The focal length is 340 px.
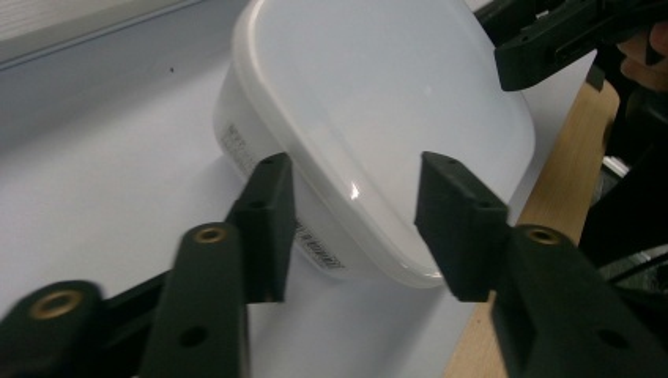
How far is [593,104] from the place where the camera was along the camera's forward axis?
1.190ft

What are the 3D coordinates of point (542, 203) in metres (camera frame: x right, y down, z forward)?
(0.152, 0.011, 0.246)

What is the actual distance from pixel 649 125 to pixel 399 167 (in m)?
0.36

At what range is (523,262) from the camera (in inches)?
2.42

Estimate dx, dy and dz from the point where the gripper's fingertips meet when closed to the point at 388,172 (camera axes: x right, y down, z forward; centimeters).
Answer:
(0.9, -1.2, 1.0)

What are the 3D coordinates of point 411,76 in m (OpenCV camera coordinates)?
(0.033, -0.047, 0.143)

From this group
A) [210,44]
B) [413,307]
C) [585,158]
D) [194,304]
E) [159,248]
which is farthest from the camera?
[585,158]

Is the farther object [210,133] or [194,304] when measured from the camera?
[210,133]

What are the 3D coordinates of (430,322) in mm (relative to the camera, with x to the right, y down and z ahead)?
(48, 65, 165)

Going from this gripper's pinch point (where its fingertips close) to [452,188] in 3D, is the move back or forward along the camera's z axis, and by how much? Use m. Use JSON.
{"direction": "back", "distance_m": 0.031}

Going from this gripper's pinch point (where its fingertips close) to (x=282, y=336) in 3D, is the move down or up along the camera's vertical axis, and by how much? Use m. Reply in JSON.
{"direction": "down", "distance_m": 0.055}

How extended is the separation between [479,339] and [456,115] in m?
0.11

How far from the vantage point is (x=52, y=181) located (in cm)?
13.9

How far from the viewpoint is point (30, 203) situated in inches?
5.23

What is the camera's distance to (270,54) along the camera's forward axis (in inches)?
4.08

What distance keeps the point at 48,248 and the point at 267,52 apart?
11.1 centimetres

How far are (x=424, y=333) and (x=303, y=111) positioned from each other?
121mm

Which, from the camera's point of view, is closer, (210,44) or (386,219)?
(386,219)

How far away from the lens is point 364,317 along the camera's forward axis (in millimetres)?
156

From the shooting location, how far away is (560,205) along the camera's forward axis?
25.3cm

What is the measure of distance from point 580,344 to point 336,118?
0.09 metres

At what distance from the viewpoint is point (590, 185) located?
282 mm

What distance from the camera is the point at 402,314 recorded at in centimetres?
16.3

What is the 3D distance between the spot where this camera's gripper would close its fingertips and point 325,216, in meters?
0.01

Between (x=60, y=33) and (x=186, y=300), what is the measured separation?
0.568 ft

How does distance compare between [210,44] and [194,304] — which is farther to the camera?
[210,44]

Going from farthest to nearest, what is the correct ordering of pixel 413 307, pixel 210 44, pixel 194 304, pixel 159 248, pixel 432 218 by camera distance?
pixel 210 44 → pixel 413 307 → pixel 159 248 → pixel 432 218 → pixel 194 304
